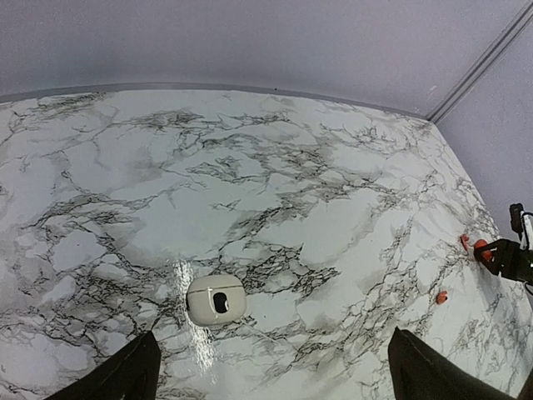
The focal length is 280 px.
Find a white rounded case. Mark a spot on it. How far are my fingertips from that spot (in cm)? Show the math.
Where the fingertips would meet: pixel (274, 351), depth ≈ 9.3 cm
White rounded case: pixel (215, 298), depth ≈ 23.6 cm
Ahead = object depth - fingertip depth = 23.6 - 9.3 = 14.3 cm
Right of the fingertips ≈ -5.1 cm
Down from the fingertips ≈ 2.9 cm
Straight-line distance = sqrt(ahead^2 + right^2 + down^2) = sqrt(14.3^2 + (-5.1)^2 + 2.9^2) = 15.5 cm
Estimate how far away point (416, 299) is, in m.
0.346
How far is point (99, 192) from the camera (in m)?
0.266
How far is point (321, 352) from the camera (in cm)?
26.5
